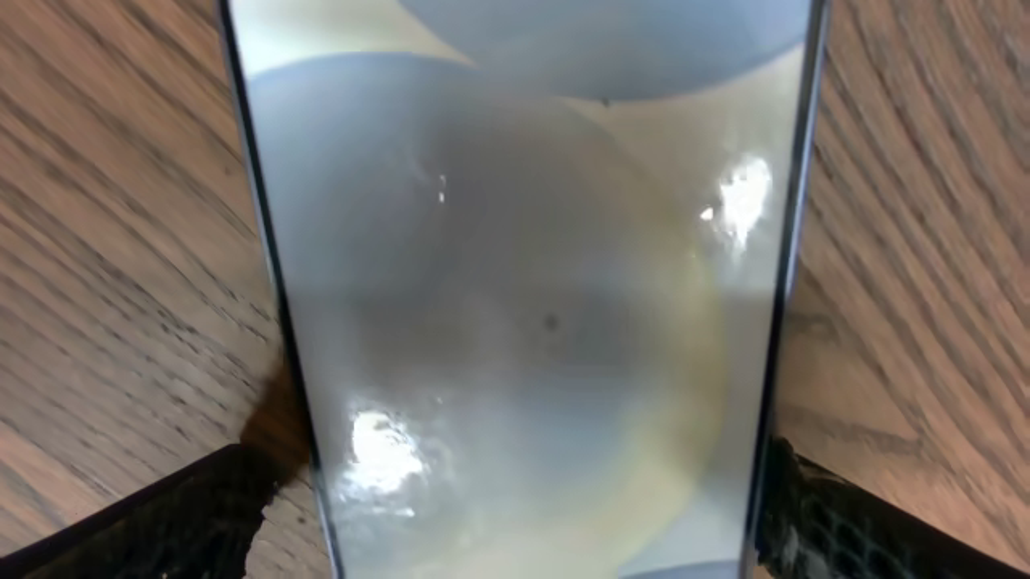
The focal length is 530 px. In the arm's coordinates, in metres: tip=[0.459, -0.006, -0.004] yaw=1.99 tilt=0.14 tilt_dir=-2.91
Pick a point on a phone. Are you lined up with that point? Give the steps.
Phone: pixel (527, 158)
Where the gripper would land: (511, 471)
Gap right in the image ≈ 0.002 m
Gap up in the image ≈ 0.056 m
Image right, in the arm's axes = (cos(yaw), sin(yaw)) = (cos(1.99), sin(1.99)) = (-0.407, 0.913)
Image up, in the arm's axes = (-sin(yaw), cos(yaw)) = (-0.913, -0.407)
Move = gap right × image right + gap up × image up = 0.002 × (-0.407, 0.913) + 0.056 × (-0.913, -0.407) = (-0.052, -0.021) m
New position = tip + move = (0.459, -0.006) + (-0.052, -0.021) = (0.407, -0.027) m
Distance to move = √((-0.052)² + (-0.021)²) = 0.056 m
Lined up (within 0.02 m)? 0.056 ≥ 0.02, so no
